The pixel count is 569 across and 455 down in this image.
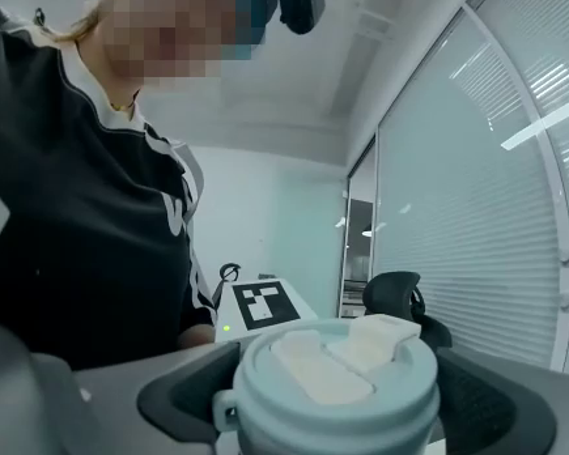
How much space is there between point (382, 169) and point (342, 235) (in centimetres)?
104.5

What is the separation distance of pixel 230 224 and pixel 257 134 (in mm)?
1204

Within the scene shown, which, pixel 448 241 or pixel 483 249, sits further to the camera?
pixel 448 241

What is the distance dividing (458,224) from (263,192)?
2022 millimetres

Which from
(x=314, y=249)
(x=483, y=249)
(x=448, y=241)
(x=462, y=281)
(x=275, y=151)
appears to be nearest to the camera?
(x=483, y=249)

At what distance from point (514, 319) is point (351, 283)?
6.093ft

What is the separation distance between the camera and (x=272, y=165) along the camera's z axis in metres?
2.41

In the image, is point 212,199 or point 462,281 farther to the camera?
point 212,199

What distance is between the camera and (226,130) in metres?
2.57

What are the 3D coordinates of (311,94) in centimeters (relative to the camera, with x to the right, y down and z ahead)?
(27.8, -175.7, 243.2)

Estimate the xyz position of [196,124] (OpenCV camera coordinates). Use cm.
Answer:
(-121.3, -137.9, 261.5)

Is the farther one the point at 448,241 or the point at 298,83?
the point at 298,83

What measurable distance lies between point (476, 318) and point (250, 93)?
10.475ft

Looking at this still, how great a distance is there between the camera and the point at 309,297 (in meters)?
2.04

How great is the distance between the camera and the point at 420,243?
2.399 feet

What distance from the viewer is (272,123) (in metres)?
2.59

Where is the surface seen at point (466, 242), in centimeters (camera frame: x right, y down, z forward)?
(58.1, 2.9, 47.2)

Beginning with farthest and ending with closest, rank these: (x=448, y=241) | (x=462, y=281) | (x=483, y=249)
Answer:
(x=448, y=241) > (x=462, y=281) > (x=483, y=249)

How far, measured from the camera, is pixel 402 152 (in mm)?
1010

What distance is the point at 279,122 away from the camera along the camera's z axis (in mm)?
2598

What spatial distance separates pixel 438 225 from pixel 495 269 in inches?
12.33

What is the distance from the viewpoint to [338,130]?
255.7 centimetres

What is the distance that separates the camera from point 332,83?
2117 mm
